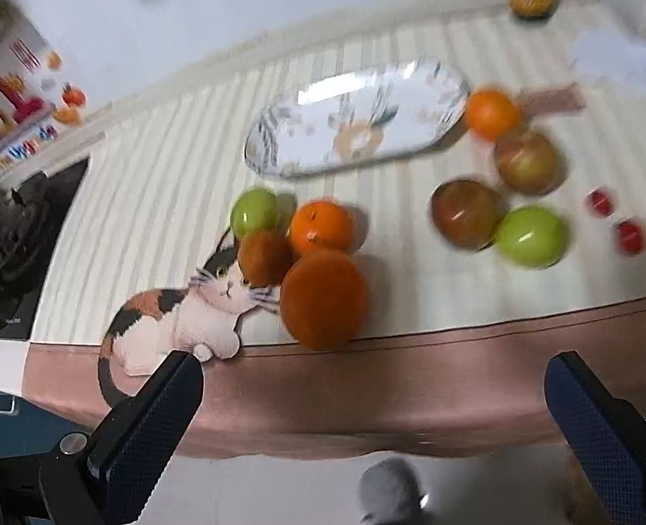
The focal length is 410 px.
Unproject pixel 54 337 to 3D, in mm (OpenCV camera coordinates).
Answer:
(-421, 120, 544)

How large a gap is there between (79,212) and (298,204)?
18.42 inches

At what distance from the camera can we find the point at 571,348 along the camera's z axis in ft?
0.957

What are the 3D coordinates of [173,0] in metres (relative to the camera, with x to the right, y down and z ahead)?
(-0.256, -0.411, 0.544)

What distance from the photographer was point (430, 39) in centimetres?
53.2

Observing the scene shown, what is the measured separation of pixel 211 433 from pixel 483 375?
285 mm

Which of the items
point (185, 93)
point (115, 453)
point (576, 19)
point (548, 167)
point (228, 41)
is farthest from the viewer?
point (185, 93)

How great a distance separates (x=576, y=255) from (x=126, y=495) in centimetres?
37.2

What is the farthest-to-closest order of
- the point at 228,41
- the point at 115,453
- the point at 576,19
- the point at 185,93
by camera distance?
1. the point at 185,93
2. the point at 228,41
3. the point at 576,19
4. the point at 115,453

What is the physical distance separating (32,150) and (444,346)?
1.067 meters

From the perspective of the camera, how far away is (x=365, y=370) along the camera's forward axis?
0.355 meters

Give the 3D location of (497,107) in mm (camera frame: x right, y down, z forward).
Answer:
(174, -157, 376)

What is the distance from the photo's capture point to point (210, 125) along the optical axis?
0.618 meters

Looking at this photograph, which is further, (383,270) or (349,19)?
(349,19)

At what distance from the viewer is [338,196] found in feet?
1.487

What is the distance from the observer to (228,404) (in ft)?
1.284

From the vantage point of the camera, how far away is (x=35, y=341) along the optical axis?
1.843ft

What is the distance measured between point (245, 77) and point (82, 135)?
440 millimetres

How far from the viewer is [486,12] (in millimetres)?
520

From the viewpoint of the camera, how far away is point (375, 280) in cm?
39.2

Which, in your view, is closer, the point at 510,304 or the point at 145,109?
the point at 510,304

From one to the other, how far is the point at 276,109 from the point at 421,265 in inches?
12.13

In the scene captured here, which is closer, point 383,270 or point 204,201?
point 383,270
